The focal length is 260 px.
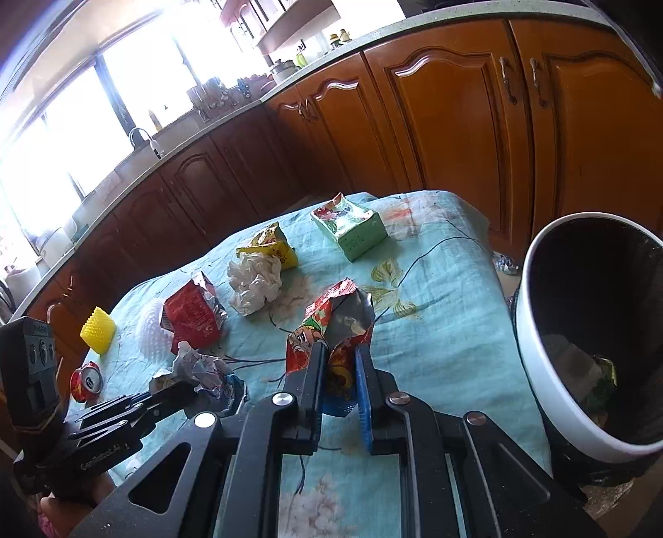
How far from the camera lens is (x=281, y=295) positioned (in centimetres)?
26.0

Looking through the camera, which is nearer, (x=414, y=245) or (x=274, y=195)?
(x=414, y=245)

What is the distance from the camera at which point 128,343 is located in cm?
36.3

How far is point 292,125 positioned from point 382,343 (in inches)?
51.23

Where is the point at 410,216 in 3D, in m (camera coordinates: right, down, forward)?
(0.082, -0.075, 0.263)

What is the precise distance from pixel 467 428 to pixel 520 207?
706mm

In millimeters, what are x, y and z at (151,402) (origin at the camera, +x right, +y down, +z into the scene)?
(-128, 81, 130)

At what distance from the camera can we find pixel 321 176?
50.46 inches

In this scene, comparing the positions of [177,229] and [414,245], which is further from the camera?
[177,229]

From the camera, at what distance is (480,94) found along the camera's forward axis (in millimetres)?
396

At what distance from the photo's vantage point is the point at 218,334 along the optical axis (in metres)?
0.245

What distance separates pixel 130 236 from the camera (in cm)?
106.4

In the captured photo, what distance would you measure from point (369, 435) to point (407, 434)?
0.013m

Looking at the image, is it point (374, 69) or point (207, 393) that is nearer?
point (207, 393)

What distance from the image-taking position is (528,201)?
0.500m

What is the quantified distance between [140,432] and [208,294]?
18.1 cm

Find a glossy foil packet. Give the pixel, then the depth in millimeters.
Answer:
[336,323], 128 millimeters

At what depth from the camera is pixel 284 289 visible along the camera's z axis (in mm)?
266
